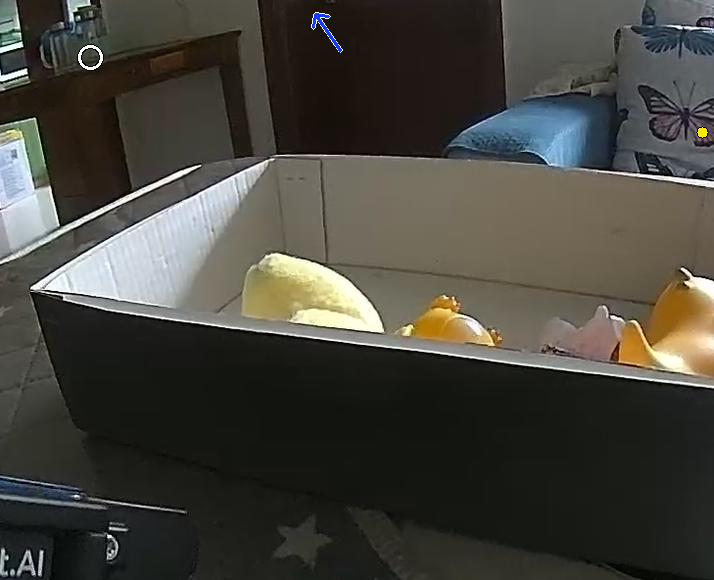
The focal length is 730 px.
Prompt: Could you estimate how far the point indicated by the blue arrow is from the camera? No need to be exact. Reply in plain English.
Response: I'd say 256 centimetres.

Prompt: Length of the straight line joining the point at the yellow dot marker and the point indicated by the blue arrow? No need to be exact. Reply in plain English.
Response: Roughly 156 centimetres.

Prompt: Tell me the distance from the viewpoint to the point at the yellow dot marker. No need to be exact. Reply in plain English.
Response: Its depth is about 147 centimetres.

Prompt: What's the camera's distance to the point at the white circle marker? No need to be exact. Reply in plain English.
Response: Roughly 258 centimetres from the viewpoint.

